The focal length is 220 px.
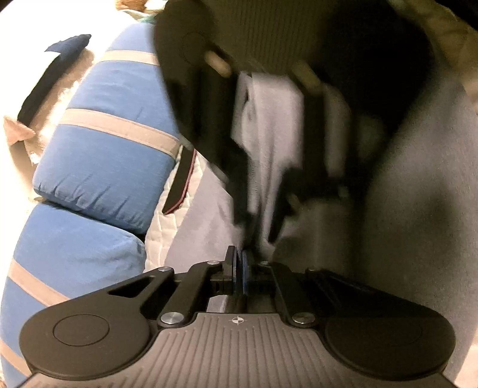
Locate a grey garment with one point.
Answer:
(418, 209)

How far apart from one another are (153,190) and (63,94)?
443 millimetres

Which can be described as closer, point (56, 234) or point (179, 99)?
point (179, 99)

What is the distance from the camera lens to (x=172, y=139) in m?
0.430

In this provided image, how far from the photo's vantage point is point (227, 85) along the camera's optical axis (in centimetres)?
6.2

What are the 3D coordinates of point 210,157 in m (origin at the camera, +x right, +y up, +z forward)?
(-0.010, 0.017, 0.085)

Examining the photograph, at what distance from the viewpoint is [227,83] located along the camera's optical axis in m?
0.062

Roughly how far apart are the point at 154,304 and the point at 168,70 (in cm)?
8.6

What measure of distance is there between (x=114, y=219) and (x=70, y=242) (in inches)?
4.14

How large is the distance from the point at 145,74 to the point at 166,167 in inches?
9.44

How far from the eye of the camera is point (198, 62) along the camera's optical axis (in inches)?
2.39

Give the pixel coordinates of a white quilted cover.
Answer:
(168, 239)

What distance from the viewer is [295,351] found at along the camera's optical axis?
0.042m

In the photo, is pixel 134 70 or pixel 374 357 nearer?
pixel 374 357

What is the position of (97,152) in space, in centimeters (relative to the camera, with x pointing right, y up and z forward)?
(-27.6, 9.6, 36.8)

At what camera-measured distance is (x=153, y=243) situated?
1.265ft

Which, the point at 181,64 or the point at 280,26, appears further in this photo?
the point at 181,64

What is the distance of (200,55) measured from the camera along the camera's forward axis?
0.193 feet

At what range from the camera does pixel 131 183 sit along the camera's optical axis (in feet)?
1.276
